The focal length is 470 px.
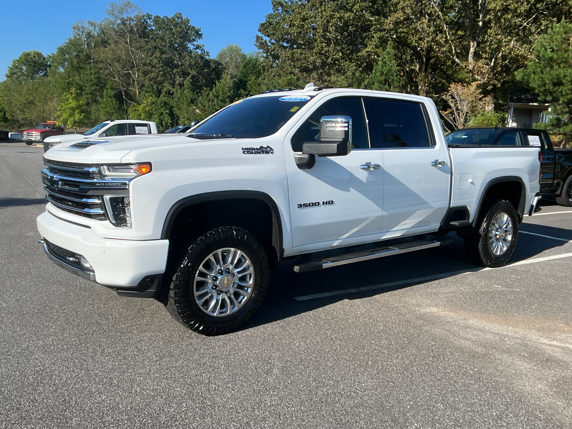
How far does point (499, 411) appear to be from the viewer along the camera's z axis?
2.94 metres

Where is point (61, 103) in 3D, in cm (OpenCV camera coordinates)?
(-2723, -1352, 5731)

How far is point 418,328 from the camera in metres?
4.14

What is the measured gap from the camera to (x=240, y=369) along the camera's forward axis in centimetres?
336

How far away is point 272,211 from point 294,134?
73 cm

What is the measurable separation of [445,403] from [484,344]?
3.48 ft

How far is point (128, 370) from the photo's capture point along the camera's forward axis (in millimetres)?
3295

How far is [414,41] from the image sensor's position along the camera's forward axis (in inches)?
1141

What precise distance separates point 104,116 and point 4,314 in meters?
53.4

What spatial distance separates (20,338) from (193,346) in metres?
1.36

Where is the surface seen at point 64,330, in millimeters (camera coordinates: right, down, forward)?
(-1823, 954, 3893)

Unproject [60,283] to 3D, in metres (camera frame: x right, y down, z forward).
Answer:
(-2.39, 0.73, 5.00)

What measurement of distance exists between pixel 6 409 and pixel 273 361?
5.60 ft

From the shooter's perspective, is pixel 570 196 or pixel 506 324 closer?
pixel 506 324

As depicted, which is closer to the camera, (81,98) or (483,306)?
(483,306)

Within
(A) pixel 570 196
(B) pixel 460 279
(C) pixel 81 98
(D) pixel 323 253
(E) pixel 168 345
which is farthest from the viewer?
(C) pixel 81 98

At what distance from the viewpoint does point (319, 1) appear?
3116cm

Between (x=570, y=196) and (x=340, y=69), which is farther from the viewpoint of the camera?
(x=340, y=69)

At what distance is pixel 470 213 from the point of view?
5719 mm

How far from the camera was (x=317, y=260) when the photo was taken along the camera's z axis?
14.5ft

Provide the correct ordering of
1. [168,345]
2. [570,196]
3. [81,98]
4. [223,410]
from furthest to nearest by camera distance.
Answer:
[81,98]
[570,196]
[168,345]
[223,410]

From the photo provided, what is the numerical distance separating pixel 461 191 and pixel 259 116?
2595 millimetres

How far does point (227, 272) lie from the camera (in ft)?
12.7
